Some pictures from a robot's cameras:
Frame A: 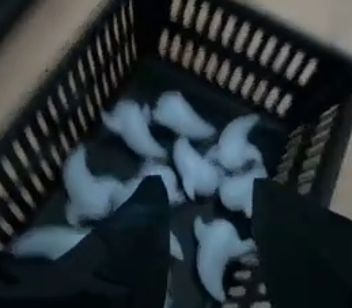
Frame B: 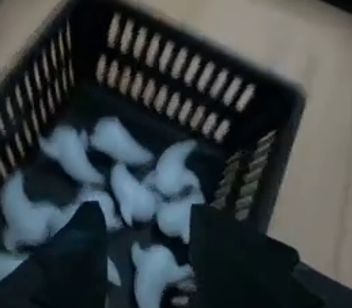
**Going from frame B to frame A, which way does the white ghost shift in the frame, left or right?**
right

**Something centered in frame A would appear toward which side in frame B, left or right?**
left

